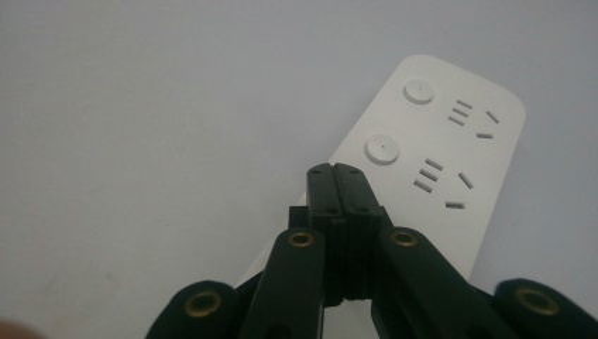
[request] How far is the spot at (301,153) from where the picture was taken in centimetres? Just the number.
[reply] 16.8
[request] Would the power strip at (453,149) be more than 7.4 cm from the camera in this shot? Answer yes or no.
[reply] Yes
